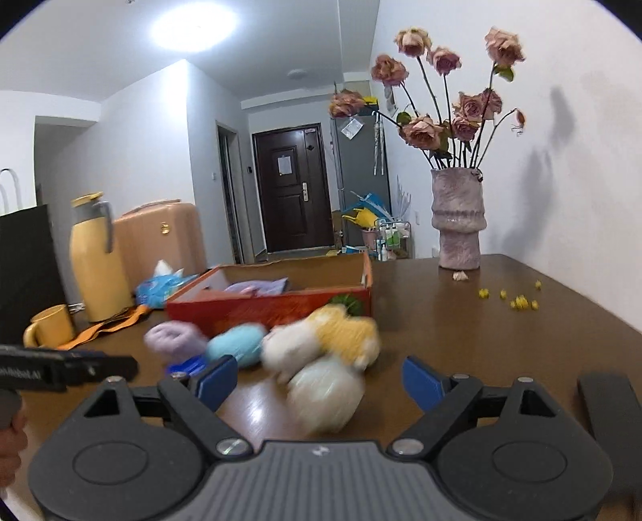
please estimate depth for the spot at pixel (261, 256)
about 4.75 metres
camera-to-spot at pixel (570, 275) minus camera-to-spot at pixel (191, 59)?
about -1.84 metres
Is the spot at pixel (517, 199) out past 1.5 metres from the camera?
no
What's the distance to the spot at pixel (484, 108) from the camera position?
about 0.45 metres
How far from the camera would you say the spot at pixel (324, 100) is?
about 4.20 metres
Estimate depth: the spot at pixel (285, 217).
about 4.90 metres
